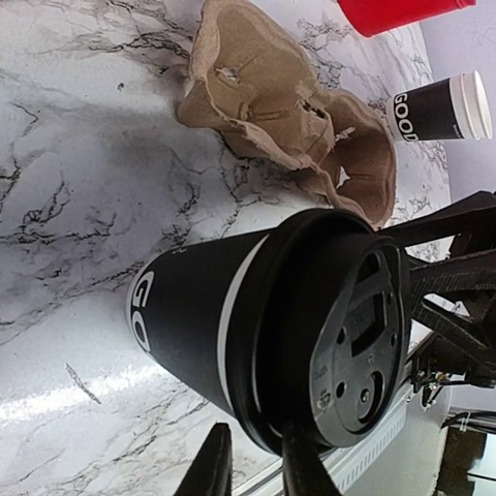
Should the camera swing left or right to carry the lidless black cup at column 447, row 109 away from the centre of the view?
=> left
If the gripper visits the red cup at column 372, row 18 and then comes home, is the outward part of the trip rightward as seen from the wrist camera?
=> yes
With 12 o'clock as straight ahead, which is closer to the direction of the lidless black cup at column 447, row 109 for a viewer at the camera looking where it looks: 3 o'clock or 9 o'clock?
=> 3 o'clock
If the camera pans steadily, which direction, left or right, keeps the red cup at column 372, row 18 in view the longest?
=> right
